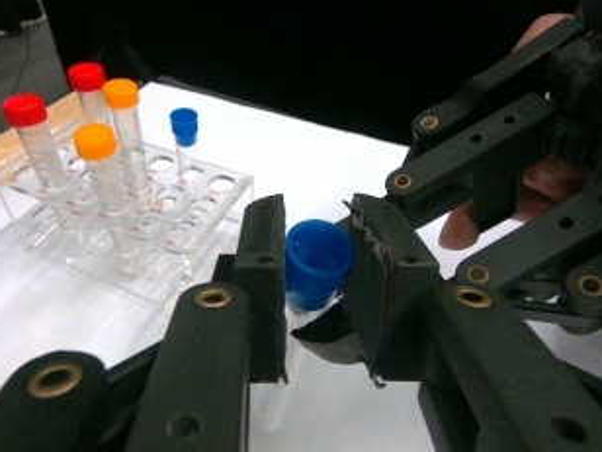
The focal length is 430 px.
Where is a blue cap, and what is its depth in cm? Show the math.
Pixel: (319, 245)
Edge pixels: (319, 220), (319, 308)
Size in pixels = 308 − 220 = 88 px
Actual size ≈ 2.1 cm
Distance from the camera = focal length × actual size / size in pixels = 430 × 2.1 / 88 = 10.3 cm
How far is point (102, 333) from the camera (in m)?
0.28
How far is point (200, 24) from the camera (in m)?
1.16
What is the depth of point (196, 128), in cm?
25.5
